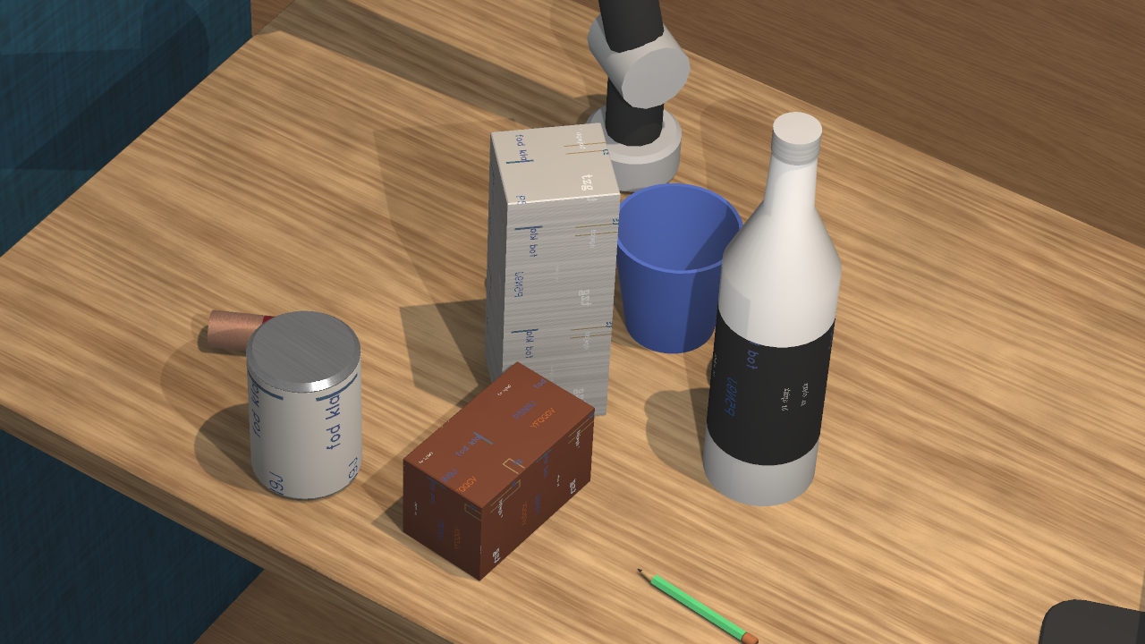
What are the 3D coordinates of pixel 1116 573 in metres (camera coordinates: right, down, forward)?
(0.357, 0.165, 2.116)

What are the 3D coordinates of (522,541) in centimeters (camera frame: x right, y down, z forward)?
(-3.3, 14.4, 211.5)

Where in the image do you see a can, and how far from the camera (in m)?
(305,404), 2.067 m

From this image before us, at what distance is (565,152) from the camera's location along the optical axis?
208.3 cm

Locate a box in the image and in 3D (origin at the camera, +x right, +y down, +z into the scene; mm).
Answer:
[497, 470], at (-48, 95, 2063)

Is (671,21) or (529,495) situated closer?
(529,495)

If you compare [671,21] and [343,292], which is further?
[671,21]

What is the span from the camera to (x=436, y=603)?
207.6 centimetres

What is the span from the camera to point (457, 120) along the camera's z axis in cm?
241.2

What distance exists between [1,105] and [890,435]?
0.760 metres

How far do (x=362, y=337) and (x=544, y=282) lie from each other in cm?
19.7

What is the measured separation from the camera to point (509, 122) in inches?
94.97

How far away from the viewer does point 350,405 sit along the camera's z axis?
82.34 inches

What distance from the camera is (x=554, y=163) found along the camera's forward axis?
6.807 feet

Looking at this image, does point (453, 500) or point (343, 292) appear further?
point (343, 292)

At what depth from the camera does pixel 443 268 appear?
229.8 cm

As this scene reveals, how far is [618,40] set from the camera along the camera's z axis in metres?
2.276

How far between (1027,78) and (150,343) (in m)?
1.843

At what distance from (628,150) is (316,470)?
0.382m
